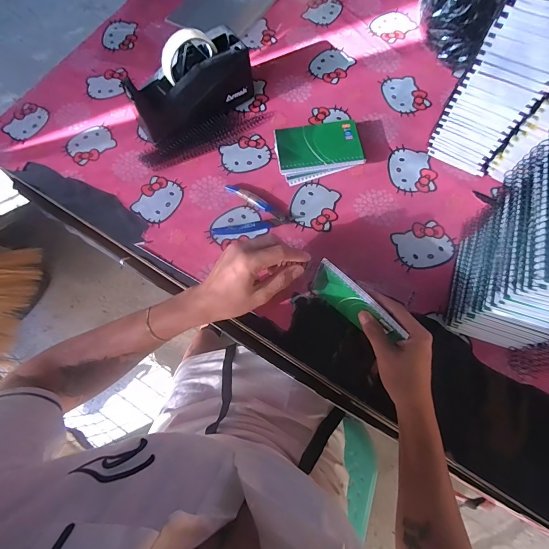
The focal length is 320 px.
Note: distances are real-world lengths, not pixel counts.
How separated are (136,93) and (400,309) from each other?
495 millimetres

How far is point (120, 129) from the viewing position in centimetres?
58.0

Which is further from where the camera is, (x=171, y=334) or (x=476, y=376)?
(x=476, y=376)

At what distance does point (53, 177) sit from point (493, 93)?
672 mm

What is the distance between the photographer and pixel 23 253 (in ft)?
4.14

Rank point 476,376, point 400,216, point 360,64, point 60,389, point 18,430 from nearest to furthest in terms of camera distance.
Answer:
point 18,430 < point 60,389 < point 476,376 < point 400,216 < point 360,64

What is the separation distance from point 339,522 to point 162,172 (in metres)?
0.53

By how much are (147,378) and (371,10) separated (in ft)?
4.46

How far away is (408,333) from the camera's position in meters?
0.36

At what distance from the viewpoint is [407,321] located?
366mm

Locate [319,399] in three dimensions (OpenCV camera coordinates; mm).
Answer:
(80, 225, 582)

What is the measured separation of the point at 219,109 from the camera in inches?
22.09

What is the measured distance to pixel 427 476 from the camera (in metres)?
0.34

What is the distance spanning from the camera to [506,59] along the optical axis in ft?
1.22

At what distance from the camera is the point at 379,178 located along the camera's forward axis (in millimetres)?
520

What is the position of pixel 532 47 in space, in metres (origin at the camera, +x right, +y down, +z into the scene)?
(0.278, -0.244, 0.348)

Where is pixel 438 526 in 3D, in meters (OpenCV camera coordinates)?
(0.169, 0.259, 0.333)

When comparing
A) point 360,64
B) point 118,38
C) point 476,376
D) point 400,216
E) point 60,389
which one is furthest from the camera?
point 118,38

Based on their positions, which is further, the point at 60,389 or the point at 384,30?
the point at 384,30

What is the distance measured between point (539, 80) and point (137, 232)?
555 mm

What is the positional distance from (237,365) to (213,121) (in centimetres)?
46.5

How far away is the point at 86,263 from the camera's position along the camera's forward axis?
1366 millimetres

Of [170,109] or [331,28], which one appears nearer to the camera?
[170,109]
